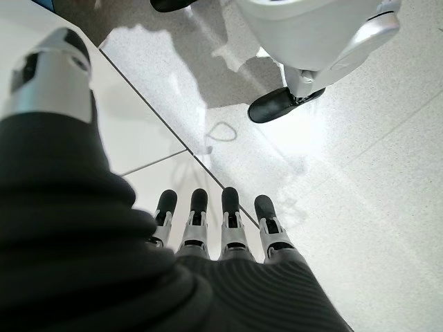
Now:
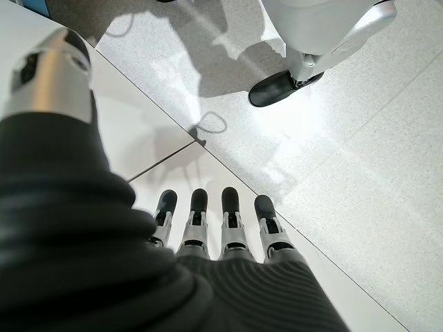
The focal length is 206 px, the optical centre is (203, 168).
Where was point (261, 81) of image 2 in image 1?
[261, 97]
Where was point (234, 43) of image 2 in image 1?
[237, 57]
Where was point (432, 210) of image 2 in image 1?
[428, 249]
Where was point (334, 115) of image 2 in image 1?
[333, 139]
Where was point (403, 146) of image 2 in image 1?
[402, 178]
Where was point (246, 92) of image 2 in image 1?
[245, 106]
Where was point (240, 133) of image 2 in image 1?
[235, 146]
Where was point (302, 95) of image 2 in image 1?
[302, 113]
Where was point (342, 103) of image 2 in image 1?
[341, 127]
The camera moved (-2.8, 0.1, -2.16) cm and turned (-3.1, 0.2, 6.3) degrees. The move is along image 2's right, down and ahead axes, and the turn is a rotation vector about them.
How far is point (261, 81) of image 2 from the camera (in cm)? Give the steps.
Match in image 1: (261, 97)
Lens distortion: small
With the camera's turn undone = (261, 97) rotated by (3.1, -0.2, -6.3) degrees = (253, 78)
Parallax in x = 253 − 261 = -8 px, too small to triangulate
Depth by eye ≈ 52.8 cm
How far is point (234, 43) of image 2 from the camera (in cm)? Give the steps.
Match in image 1: (237, 57)
Lens distortion: small
With the camera's turn undone = (237, 57) rotated by (3.1, -0.2, -6.3) degrees = (224, 39)
Parallax in x = 224 − 234 = -10 px
Pixels from centre = 224 − 203 = 21 px
Depth = (focal length × move right − pixels from centre × move ahead) / parallax = (206 × (-2.8) − 21 × (-2.16)) / (-10) = (-576.8 − (-45.36)) / (-10) = -531.44 / (-10) = 53.1 cm
